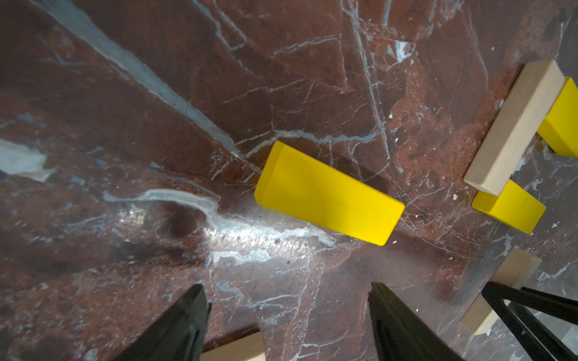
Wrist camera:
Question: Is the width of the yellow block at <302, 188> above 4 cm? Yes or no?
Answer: no

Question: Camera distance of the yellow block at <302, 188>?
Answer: 9.9 cm

